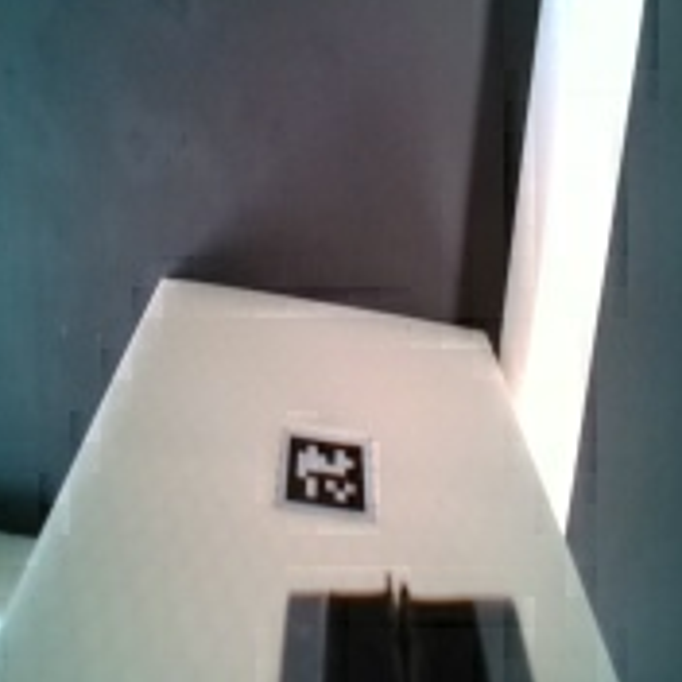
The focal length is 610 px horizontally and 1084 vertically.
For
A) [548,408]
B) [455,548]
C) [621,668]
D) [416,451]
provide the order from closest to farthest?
[455,548] < [416,451] < [548,408] < [621,668]

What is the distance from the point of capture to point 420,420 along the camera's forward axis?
0.178m

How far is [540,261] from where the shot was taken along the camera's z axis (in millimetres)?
193

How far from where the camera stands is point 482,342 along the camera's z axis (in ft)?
0.719

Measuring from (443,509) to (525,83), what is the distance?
0.103 m

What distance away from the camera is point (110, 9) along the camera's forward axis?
204 mm

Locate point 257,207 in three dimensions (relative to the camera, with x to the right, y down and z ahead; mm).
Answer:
(-30, -27, 218)

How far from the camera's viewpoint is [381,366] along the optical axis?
19.8 centimetres

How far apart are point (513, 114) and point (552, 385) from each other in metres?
0.055

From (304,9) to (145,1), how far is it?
0.172 ft

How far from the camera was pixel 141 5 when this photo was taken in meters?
0.204

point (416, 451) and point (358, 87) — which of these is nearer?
point (416, 451)

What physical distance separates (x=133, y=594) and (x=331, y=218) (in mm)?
118

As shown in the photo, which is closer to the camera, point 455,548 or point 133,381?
point 455,548

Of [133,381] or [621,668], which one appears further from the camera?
[621,668]

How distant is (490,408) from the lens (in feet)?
0.614

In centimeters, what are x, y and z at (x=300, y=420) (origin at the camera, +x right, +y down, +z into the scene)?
(-1.1, 1.2, 16.9)

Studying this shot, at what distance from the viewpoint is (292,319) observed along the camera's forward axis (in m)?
0.211

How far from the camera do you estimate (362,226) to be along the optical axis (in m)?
0.220

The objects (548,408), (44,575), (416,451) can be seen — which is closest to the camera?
(44,575)

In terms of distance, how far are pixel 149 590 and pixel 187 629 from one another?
0.034ft

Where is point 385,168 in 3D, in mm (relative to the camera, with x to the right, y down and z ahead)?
(16, -34, 216)

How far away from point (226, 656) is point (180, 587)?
0.050 ft
